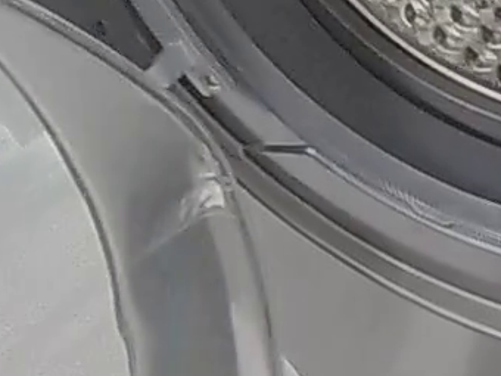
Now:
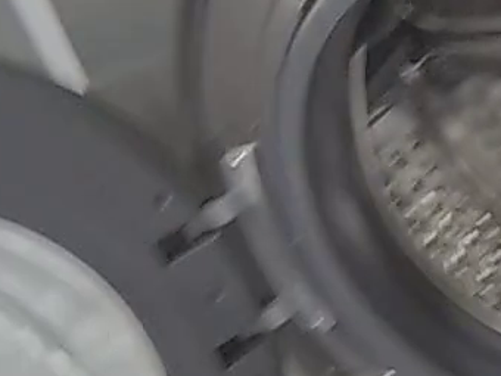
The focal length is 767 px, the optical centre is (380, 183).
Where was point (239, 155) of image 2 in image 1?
out of view
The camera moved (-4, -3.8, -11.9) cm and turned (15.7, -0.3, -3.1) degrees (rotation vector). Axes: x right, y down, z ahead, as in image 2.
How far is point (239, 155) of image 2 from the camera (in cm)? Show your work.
In image 1: out of view, so can't triangulate
Depth ≈ 47.2 cm
